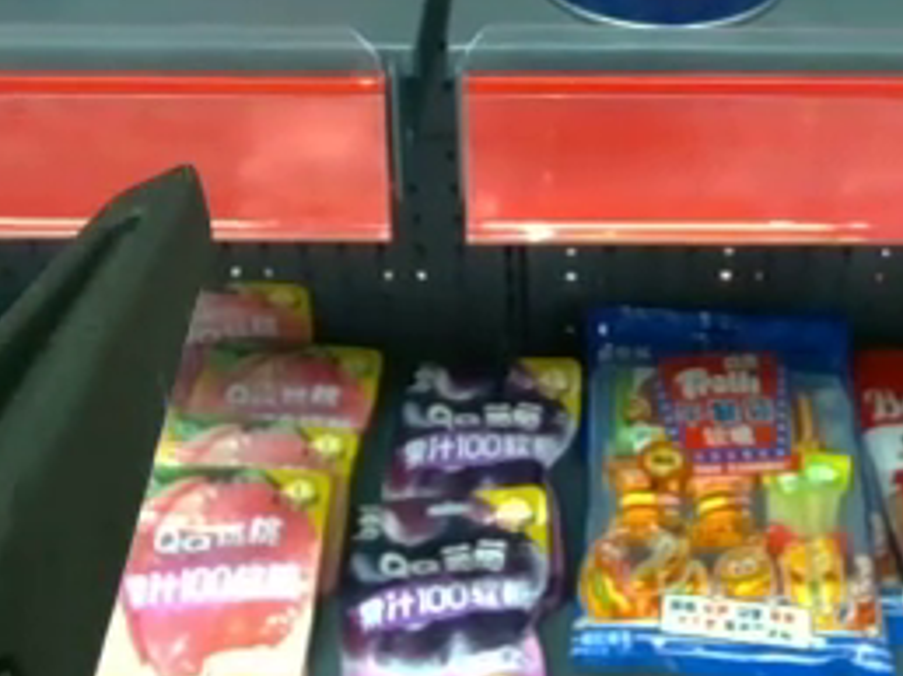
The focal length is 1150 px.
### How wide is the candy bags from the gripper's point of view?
About 0.149 m across.

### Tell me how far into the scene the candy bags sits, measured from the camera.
It's 0.627 m away.

